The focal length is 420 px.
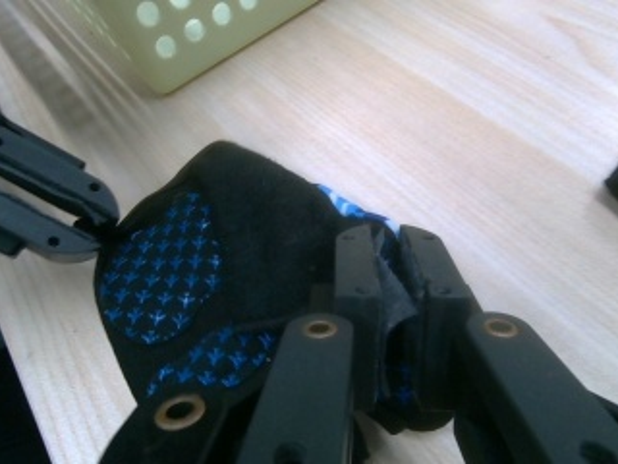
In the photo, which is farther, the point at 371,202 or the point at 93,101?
the point at 93,101

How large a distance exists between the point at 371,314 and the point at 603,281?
3.76 inches

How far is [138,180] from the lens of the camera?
0.183 meters

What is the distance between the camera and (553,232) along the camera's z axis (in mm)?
135

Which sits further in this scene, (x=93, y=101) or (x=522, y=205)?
(x=93, y=101)

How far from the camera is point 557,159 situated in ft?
0.489

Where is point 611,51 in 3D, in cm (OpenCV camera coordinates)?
(13.1, -7.9, 17.1)

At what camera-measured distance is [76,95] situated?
0.730 feet

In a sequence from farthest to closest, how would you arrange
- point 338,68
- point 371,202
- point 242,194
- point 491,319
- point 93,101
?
point 93,101, point 338,68, point 371,202, point 242,194, point 491,319

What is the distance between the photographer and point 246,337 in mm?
102

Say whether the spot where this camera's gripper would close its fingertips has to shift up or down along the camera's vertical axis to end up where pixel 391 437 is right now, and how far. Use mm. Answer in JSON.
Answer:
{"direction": "down", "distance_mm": 47}

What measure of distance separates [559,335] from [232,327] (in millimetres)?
94

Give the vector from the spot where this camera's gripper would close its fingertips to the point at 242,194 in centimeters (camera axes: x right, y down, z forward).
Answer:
(-3.9, -1.8, 2.3)

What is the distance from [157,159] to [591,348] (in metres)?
0.177

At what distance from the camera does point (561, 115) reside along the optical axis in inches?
6.25

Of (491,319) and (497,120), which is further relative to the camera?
(497,120)

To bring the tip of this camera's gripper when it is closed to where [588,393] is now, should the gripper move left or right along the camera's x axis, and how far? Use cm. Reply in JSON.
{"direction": "right", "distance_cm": 1.7}

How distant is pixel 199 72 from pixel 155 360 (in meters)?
0.146

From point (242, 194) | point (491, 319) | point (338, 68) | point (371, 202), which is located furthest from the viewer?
point (338, 68)

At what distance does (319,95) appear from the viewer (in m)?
0.189

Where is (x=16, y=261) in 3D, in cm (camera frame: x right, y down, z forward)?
(-11.4, 1.2, 17.4)

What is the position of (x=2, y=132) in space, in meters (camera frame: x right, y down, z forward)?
(-0.092, -0.030, 0.135)

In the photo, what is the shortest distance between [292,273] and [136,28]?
136 mm

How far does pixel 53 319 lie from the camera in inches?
6.15

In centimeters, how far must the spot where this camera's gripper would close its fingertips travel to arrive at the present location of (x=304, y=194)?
2.8

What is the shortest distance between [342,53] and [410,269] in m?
0.148

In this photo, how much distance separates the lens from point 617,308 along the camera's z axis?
0.119 metres
